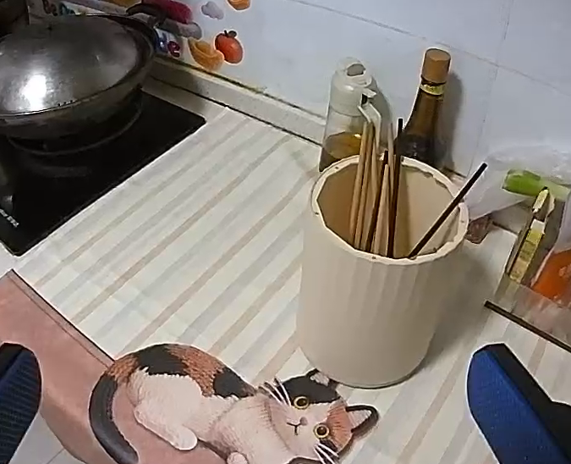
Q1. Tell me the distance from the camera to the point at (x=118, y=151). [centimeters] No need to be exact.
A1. 76

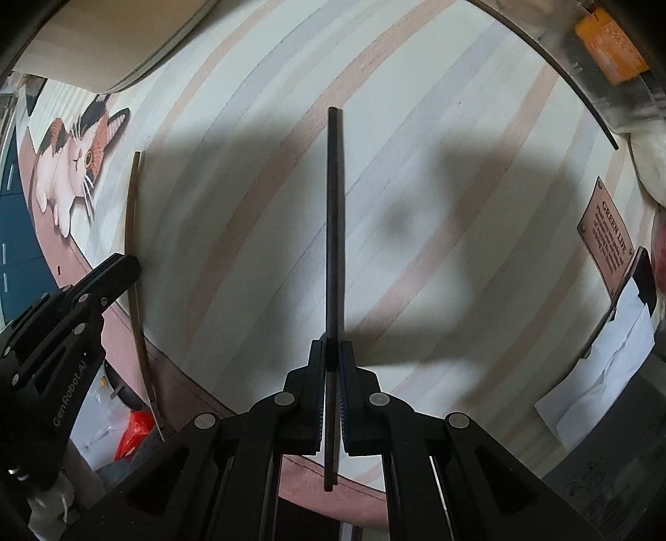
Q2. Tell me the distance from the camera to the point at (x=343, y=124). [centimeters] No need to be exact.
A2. 11

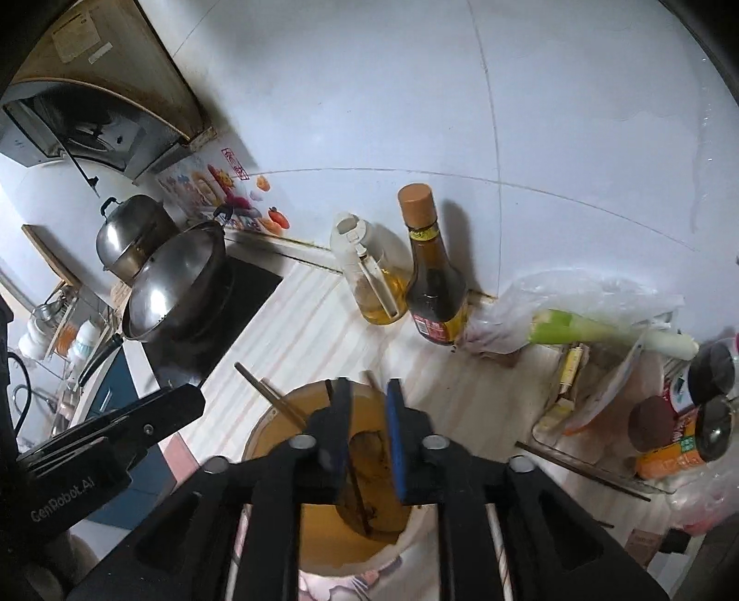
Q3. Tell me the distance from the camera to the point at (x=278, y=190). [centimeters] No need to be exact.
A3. 43

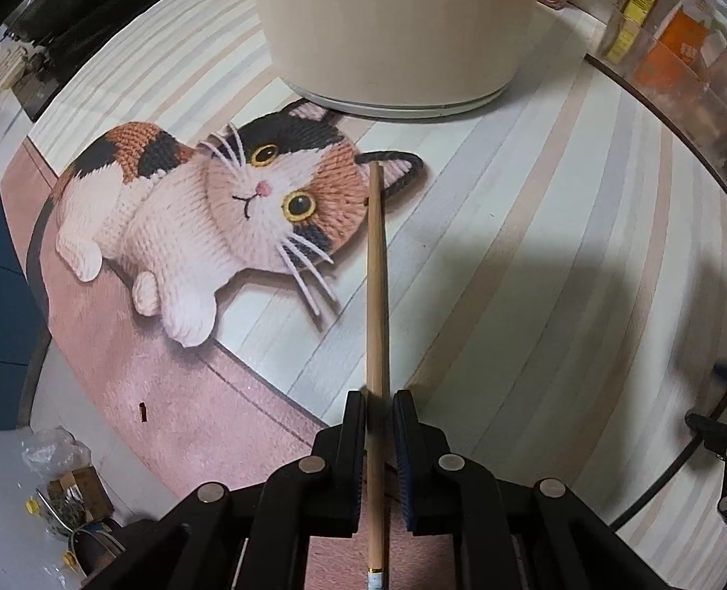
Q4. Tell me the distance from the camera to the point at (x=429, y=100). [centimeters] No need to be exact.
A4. 14

